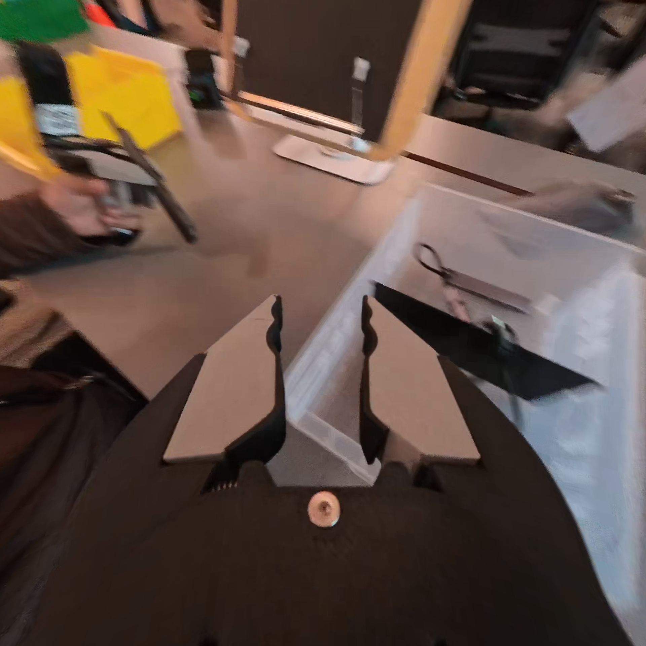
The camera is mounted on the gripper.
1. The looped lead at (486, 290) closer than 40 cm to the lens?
yes
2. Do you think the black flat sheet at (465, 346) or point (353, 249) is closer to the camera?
the black flat sheet at (465, 346)
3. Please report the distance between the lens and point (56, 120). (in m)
~0.316 m
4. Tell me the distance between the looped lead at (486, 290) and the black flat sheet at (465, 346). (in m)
~0.117 m
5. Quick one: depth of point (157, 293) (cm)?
~37.0 cm
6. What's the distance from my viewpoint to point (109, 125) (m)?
~0.474 m
